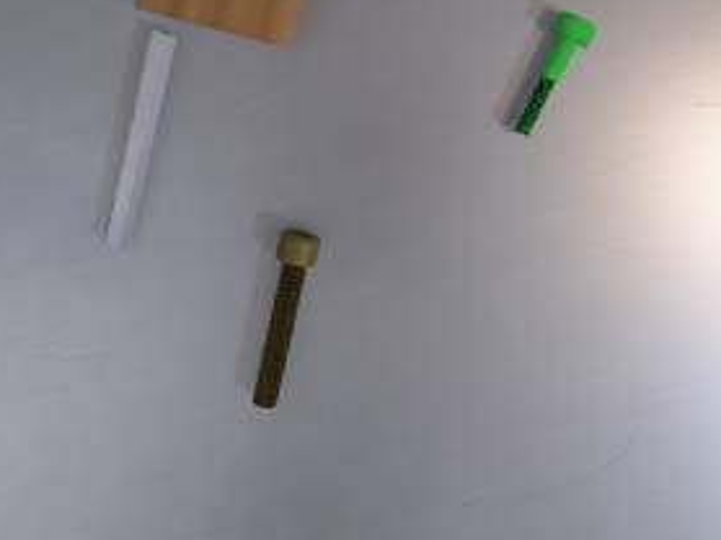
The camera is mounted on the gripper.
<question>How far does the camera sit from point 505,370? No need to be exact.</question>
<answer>11 inches.</answer>
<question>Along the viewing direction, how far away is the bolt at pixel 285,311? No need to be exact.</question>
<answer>10 inches.</answer>
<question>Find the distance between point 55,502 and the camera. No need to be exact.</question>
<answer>12 inches.</answer>
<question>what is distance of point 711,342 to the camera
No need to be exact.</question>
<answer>11 inches.</answer>
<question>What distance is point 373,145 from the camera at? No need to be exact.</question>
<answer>10 inches.</answer>
